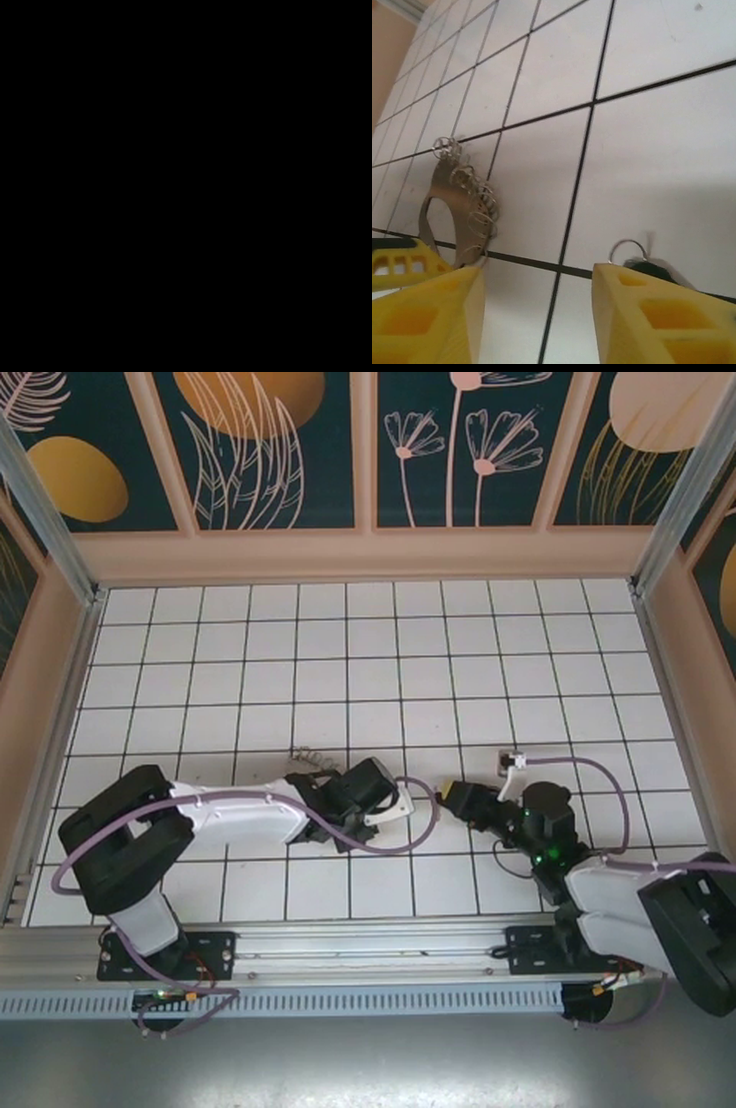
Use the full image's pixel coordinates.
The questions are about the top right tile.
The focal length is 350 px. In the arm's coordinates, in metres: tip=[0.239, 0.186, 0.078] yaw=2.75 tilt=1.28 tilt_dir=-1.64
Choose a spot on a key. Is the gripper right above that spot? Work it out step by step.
Key: at (649, 267)
Going straight down, the gripper lands at: (674, 324)
Error right in the picture ~ -0.002 m
Error up in the picture ~ 0.022 m
Picture right, in the arm's axes = (cos(yaw), sin(yaw)) = (cos(2.75), sin(2.75)) = (-0.924, 0.382)
Picture up, in the arm's axes = (-sin(yaw), cos(yaw)) = (-0.382, -0.924)
Move = error right * picture right + error up * picture up = -0.002 * (-0.924, 0.382) + 0.022 * (-0.382, -0.924) = (-0.007, -0.021) m
Goal = tip + move = (0.239, 0.186) + (-0.007, -0.021) = (0.232, 0.165) m
Length of the move = sqrt((-0.007)**2 + (-0.021)**2) = 0.022 m
Lined up (within 0.02 m)? 0.022 >= 0.02, so no
